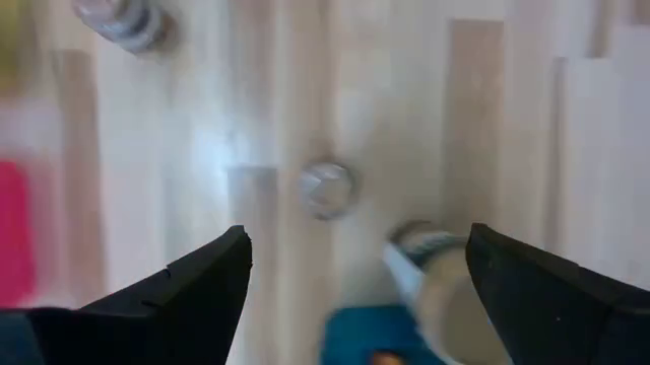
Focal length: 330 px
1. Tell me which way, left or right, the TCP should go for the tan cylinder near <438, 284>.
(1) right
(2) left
1
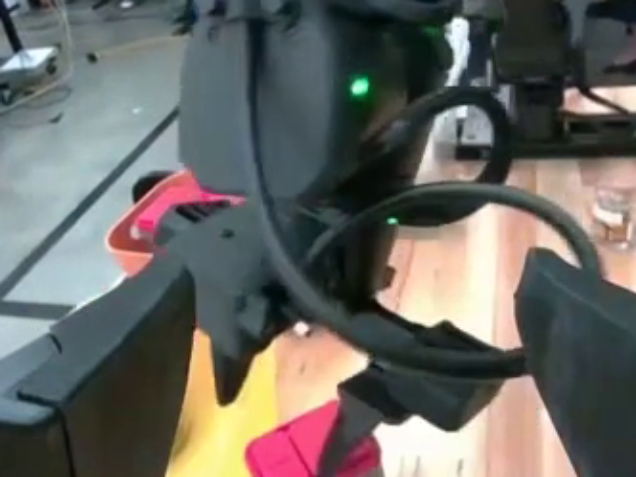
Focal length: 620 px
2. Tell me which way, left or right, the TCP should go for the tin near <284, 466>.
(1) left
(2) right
1
